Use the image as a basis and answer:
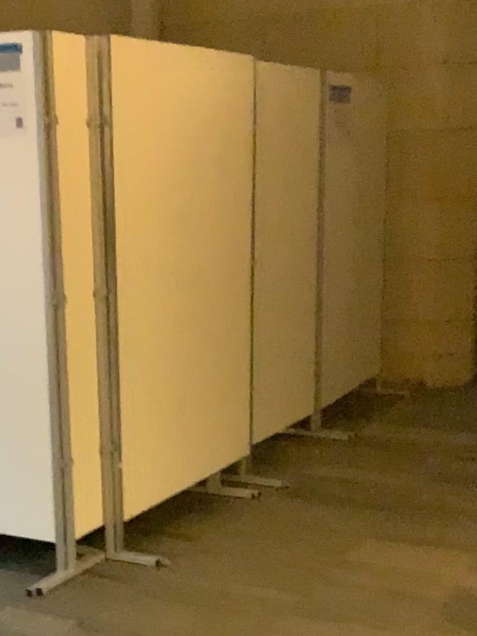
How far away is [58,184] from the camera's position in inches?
158

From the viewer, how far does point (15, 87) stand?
13.0 ft

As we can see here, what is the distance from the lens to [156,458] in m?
4.65

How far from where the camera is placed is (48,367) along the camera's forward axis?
4.05 meters

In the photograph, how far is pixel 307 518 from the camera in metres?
4.80

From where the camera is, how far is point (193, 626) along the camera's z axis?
3.71 m

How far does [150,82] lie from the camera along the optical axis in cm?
447

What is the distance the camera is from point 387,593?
400 centimetres

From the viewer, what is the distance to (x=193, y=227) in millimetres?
4849
